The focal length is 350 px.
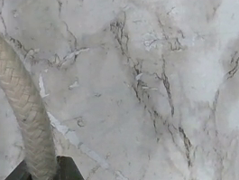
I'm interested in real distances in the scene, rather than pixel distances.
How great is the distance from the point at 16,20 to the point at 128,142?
132 millimetres

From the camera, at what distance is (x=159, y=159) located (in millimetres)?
275

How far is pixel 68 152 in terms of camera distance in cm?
27.0

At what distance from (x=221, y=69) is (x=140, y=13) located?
76 millimetres

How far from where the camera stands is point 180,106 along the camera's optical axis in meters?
0.28

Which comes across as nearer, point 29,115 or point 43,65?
point 29,115

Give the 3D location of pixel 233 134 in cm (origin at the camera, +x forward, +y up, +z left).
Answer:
(28.2, -3.4, -8.6)

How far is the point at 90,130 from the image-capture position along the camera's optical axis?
0.27 m

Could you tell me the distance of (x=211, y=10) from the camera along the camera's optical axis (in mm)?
295

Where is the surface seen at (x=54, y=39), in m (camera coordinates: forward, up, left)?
(0.282, 0.040, 0.052)

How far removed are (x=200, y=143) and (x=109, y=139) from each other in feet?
0.23

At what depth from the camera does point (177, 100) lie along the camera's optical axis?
283 millimetres

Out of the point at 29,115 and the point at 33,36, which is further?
the point at 33,36

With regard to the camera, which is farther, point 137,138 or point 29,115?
point 137,138

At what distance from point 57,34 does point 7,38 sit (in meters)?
0.04

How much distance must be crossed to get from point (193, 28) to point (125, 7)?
56 mm

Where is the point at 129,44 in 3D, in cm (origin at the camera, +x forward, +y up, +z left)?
(28.6, 3.5, -0.7)

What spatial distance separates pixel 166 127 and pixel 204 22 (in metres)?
0.09

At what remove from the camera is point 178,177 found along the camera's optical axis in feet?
0.90

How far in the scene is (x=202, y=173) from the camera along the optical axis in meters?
0.28

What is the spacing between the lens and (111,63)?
0.28m
